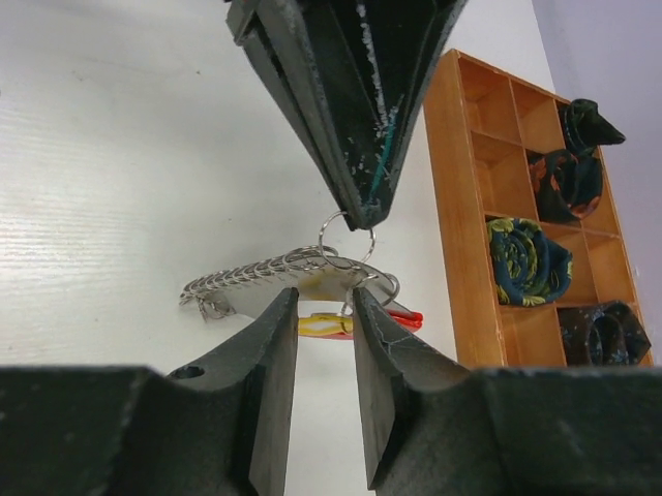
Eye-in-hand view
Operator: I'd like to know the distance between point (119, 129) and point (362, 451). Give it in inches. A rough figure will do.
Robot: 11
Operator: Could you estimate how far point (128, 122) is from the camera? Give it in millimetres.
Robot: 265
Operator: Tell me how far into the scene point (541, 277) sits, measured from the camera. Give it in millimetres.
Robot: 375
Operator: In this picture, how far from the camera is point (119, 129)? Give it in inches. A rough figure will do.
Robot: 10
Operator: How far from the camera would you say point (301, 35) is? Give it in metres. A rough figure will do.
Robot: 0.11
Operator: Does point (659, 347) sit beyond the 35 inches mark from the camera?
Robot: No.
